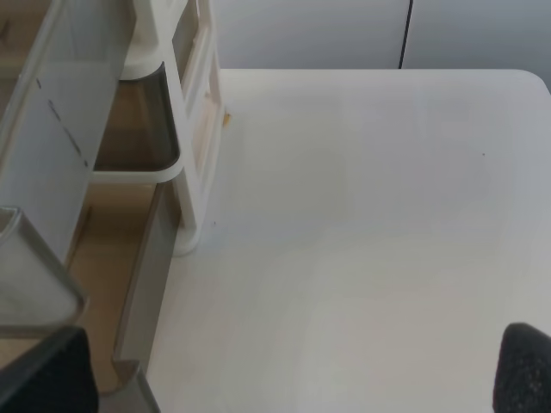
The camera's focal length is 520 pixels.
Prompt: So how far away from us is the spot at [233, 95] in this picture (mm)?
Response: That's 597 millimetres.

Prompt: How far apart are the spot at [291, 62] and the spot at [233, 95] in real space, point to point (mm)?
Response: My estimate is 169 millimetres.

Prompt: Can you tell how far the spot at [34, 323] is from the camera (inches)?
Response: It's roughly 8.4 inches from the lens.

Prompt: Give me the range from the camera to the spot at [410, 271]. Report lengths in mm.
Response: 450 millimetres, roughly.

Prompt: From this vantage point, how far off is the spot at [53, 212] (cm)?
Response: Close to 22.7 centimetres.

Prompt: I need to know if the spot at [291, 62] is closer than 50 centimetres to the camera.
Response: no

